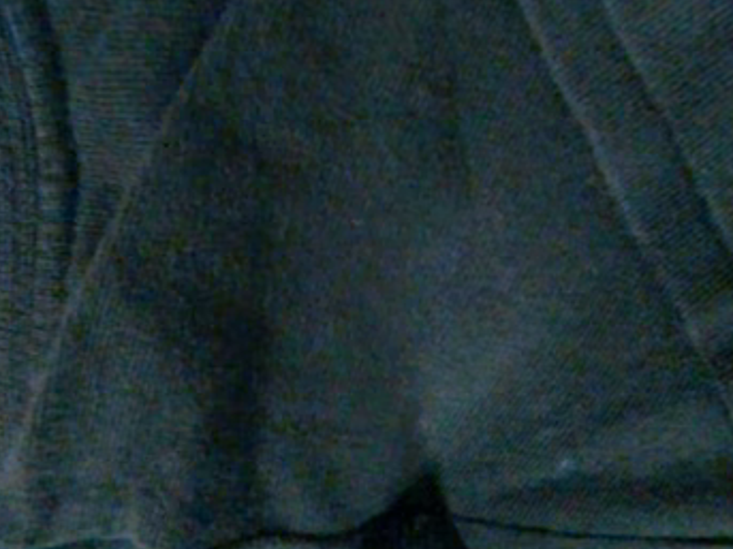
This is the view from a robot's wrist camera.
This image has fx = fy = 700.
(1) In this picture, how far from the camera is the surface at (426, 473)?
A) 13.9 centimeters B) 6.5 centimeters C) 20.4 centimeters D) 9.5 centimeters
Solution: D)
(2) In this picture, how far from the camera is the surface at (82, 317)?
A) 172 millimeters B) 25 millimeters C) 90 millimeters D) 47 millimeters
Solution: C)
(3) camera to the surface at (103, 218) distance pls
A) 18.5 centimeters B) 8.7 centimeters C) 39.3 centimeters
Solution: B)
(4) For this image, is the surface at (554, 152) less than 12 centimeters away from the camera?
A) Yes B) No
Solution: A)
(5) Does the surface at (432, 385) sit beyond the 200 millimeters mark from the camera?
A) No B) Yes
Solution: A)
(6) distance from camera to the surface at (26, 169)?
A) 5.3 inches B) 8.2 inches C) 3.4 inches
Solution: C)
